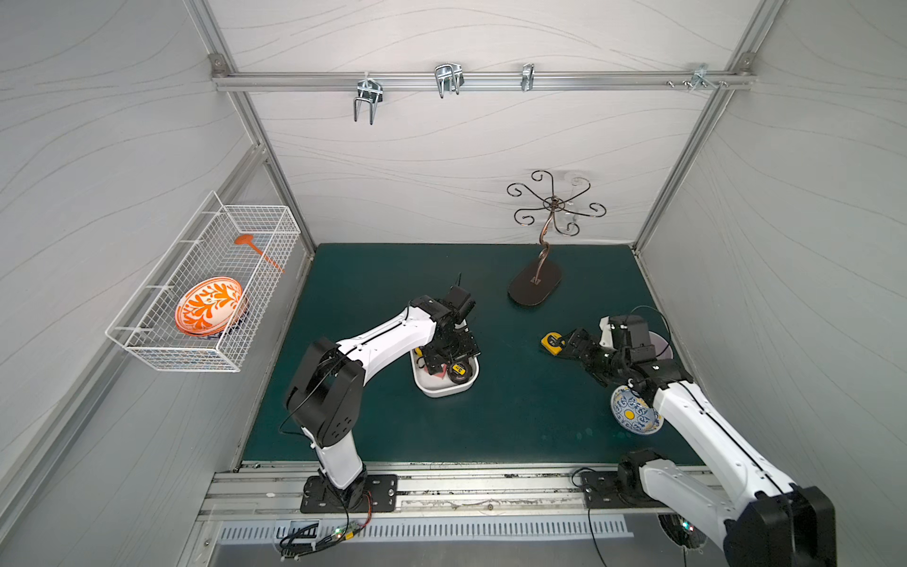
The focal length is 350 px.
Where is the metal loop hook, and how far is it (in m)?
(449, 76), 0.782 m
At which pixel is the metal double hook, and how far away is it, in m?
(369, 89), 0.796 m
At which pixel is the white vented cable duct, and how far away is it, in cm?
(399, 528), 70.8 cm
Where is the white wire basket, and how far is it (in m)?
(199, 307), 0.639 m
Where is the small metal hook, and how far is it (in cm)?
(527, 77), 80.0 cm
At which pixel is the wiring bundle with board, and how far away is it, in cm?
(287, 550), 68.6 cm
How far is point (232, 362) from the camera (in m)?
0.581
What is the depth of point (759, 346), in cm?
77.9
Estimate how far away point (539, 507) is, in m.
0.739
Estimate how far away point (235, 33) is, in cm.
77.0
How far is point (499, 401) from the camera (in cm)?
89.2
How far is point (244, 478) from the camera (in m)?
0.775
